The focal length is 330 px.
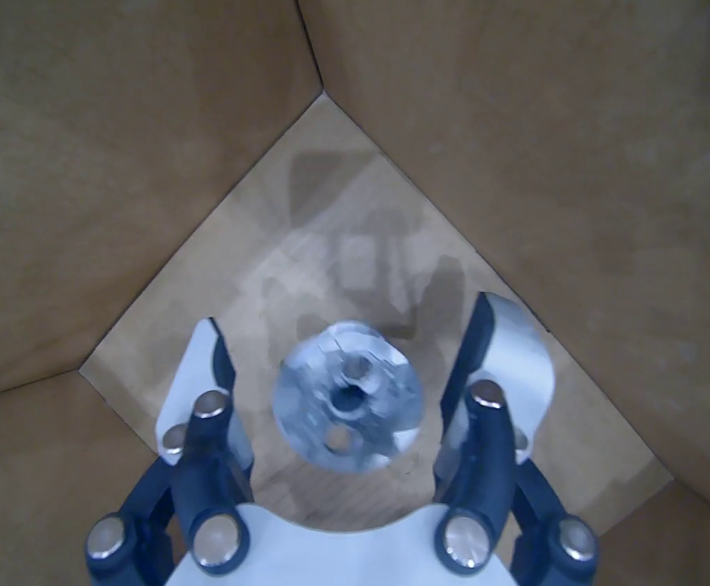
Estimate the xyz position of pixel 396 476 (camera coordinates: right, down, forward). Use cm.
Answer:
(2.3, 10.3, 18.5)

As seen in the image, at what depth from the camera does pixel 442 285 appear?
0.583 feet

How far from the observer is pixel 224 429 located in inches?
3.12

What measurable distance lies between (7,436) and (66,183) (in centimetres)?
13.1

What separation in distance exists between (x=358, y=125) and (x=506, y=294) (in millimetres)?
118

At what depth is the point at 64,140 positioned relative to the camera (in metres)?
0.090

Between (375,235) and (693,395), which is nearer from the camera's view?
(693,395)

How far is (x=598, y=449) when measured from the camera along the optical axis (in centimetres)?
17.5

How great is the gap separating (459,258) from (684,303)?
10.8cm

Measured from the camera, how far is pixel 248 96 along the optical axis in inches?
5.27

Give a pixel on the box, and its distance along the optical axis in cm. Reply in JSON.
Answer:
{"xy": [96, 140], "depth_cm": 9.8}

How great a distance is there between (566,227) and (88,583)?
22.3 cm

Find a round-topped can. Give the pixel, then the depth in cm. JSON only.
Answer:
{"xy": [347, 405], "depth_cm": 14.0}

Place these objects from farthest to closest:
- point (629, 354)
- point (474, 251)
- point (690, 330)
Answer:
point (474, 251)
point (629, 354)
point (690, 330)

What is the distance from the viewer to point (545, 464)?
0.584 ft

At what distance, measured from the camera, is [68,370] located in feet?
0.634

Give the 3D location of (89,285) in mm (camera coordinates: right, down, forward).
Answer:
(-120, -3, 149)

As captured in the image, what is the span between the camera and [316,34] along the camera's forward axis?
0.122m
